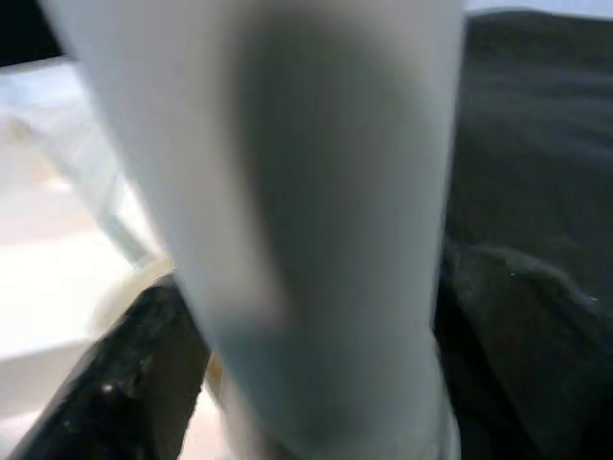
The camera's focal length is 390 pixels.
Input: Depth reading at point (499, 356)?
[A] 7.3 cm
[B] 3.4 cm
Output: [A] 7.3 cm
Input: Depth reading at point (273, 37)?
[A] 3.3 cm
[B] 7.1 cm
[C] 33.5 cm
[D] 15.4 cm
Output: [B] 7.1 cm
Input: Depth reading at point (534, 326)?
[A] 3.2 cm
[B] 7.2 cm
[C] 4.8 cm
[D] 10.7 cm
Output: [B] 7.2 cm
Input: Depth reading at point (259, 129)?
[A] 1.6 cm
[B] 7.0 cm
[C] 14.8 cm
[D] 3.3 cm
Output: [B] 7.0 cm
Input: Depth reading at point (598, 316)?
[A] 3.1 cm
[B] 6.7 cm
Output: [B] 6.7 cm
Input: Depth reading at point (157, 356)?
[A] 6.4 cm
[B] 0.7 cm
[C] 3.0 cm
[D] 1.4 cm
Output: [A] 6.4 cm
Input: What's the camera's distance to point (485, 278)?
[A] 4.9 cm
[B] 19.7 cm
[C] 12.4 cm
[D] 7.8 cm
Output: [D] 7.8 cm
